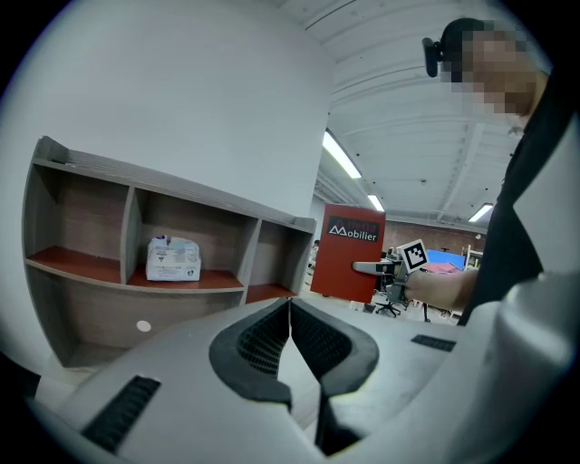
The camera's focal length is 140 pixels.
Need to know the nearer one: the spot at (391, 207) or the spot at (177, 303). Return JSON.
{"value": "spot at (177, 303)"}

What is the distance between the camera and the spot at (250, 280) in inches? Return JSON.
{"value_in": 21.0}

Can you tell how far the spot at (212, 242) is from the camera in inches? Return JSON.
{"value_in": 16.4}

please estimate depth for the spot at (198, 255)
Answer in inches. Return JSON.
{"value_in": 12.8}

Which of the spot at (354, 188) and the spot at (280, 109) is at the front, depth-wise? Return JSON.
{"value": "spot at (280, 109)"}

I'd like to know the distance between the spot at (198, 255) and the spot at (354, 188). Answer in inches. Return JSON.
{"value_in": 165.3}

